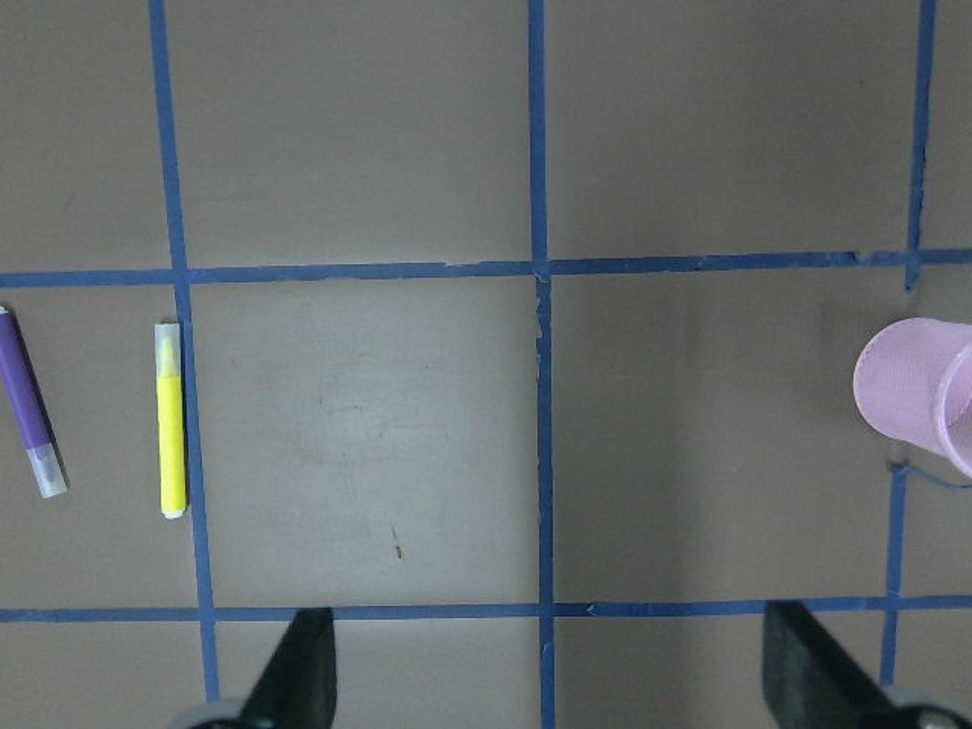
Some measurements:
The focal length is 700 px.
how much do we shift the wrist sideways to center the fingers on the cup at 918,395
Measure in cm.
22.4 cm to the right
Would the hand remain short of the cup at 918,395 following a 50 cm forward move along its axis?
no
